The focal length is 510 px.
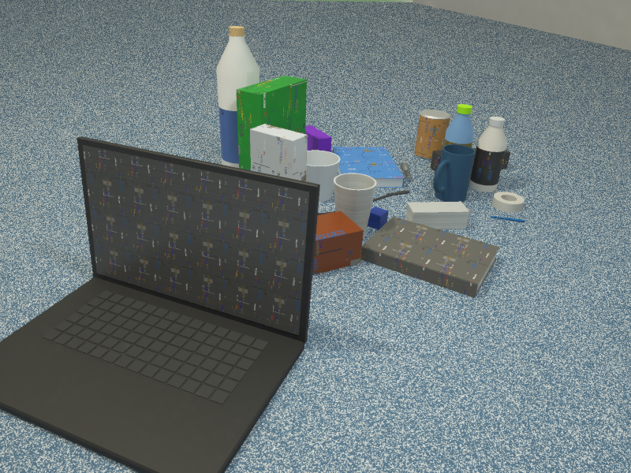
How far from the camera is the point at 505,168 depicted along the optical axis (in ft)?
4.063

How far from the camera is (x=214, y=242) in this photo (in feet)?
2.120

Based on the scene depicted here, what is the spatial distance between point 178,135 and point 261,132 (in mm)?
618

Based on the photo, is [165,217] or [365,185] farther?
[365,185]

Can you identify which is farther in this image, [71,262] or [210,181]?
[71,262]

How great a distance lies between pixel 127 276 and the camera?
0.729 metres

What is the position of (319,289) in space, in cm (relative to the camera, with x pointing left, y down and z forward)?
(-0.7, 8.1, 77.2)

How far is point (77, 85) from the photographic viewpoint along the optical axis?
1.798 meters

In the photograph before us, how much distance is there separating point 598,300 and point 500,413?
31.5 cm

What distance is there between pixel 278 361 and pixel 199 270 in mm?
164

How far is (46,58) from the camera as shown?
218.0 centimetres

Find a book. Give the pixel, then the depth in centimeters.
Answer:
(431, 255), 82.2 centimeters

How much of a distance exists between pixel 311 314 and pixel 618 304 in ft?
1.530

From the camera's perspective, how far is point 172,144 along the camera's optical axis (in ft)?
4.281

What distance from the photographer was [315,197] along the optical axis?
0.569 metres

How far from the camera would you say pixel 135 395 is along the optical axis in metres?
0.563

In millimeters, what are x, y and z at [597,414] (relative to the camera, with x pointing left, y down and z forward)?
(-322, 203, 579)

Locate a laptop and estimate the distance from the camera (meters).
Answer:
(170, 311), 0.691 meters

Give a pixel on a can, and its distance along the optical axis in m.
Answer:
(431,132), 1.240 m
